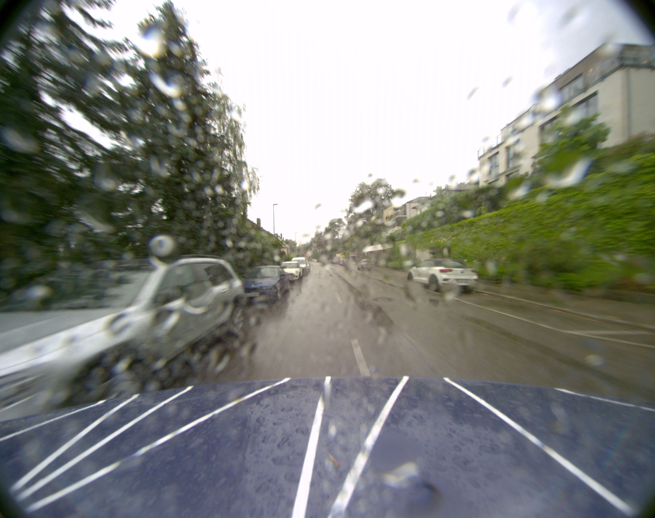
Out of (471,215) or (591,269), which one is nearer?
(591,269)

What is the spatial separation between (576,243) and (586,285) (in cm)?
290

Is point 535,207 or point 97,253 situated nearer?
point 97,253

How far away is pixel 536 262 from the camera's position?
29.9 ft

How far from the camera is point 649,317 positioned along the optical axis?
5860 millimetres

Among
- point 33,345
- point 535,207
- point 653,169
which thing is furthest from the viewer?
point 535,207

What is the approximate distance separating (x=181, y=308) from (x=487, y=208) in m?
17.9

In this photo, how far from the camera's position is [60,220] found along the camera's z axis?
19.4 feet

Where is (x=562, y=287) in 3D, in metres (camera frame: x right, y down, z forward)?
(8.76, 0.95, 8.63)

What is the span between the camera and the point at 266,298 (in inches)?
319

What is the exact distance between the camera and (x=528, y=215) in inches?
469

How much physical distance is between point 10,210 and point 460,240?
72.7 feet

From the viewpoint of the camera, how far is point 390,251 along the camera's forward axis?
34397mm

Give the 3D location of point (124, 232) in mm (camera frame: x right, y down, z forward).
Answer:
(-6349, -913, 7155)

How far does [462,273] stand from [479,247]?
8.04 metres

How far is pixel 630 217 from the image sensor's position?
7976mm

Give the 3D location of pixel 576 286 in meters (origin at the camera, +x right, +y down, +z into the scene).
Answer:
(8.68, 0.88, 8.06)

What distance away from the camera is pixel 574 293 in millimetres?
8310

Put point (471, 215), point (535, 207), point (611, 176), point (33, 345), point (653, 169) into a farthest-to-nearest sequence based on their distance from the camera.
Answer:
point (471, 215) > point (535, 207) > point (611, 176) > point (653, 169) > point (33, 345)

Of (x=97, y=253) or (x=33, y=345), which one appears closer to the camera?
(x=33, y=345)

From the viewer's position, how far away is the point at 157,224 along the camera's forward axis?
31.0 ft

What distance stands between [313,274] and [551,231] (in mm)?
18555

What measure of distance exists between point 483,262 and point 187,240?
57.9 feet
